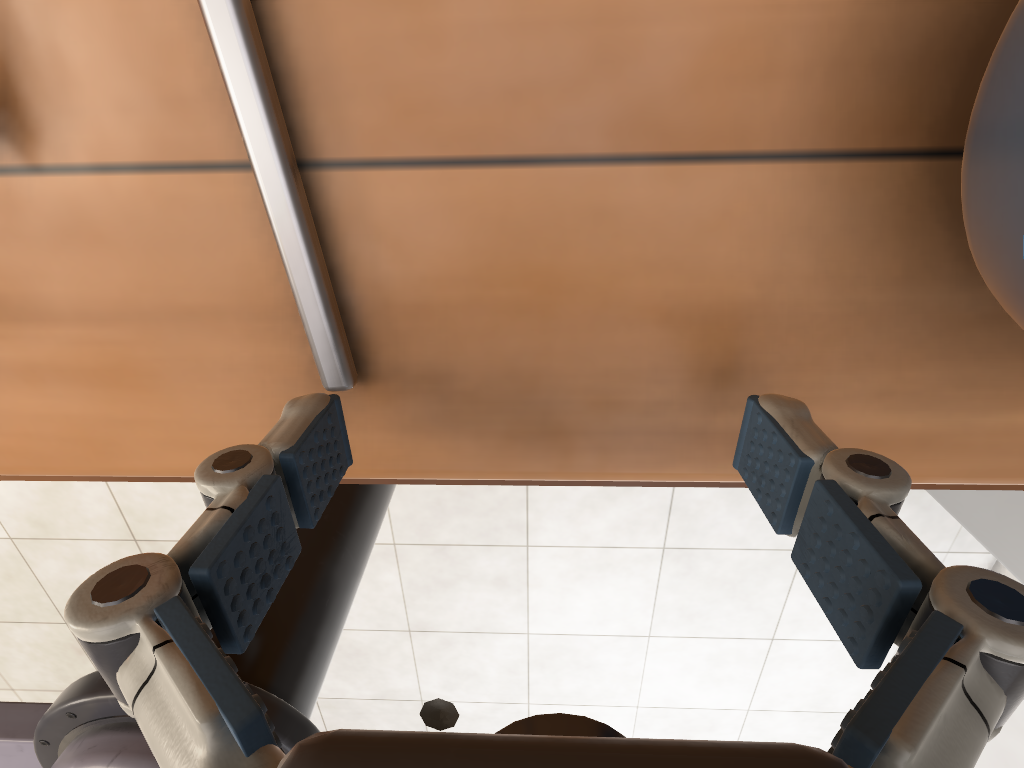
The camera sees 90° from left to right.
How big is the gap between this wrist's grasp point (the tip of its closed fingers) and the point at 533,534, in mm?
1335

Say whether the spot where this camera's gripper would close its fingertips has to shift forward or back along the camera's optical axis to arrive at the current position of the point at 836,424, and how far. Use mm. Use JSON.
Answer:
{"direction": "forward", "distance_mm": 20}

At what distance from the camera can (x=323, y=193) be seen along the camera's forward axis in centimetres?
13.3

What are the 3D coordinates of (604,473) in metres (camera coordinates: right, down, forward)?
(0.031, 0.030, 0.172)

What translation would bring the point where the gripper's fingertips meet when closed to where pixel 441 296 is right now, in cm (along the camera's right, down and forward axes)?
(-2.8, -3.7, 0.5)

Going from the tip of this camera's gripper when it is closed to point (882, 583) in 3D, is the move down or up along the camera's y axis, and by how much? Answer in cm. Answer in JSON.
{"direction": "down", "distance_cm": 2.0}

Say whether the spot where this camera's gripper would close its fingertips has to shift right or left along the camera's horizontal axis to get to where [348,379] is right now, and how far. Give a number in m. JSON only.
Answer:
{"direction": "left", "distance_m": 0.056}

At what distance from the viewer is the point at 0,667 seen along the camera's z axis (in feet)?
5.93

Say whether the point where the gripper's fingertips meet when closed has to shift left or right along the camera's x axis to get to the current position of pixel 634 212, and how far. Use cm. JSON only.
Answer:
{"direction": "right", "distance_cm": 2.4}

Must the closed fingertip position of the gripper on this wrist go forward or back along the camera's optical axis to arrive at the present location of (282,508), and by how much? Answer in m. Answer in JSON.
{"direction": "back", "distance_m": 0.032}

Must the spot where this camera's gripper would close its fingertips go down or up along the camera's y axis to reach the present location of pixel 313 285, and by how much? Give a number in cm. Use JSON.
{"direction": "up", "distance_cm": 3.8}

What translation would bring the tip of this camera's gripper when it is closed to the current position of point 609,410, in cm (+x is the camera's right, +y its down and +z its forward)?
(2.3, -0.4, 2.1)

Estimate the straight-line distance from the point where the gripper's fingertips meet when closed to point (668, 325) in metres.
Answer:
0.05

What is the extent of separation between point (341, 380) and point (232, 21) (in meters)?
0.09

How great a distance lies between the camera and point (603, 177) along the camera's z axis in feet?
0.42

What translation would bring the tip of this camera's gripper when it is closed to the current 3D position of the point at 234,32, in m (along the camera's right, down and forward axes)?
(-0.068, -0.088, -0.029)

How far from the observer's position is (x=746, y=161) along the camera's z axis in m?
0.12

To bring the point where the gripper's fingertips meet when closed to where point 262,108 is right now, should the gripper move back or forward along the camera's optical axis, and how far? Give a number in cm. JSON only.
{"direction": "back", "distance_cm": 2.3}
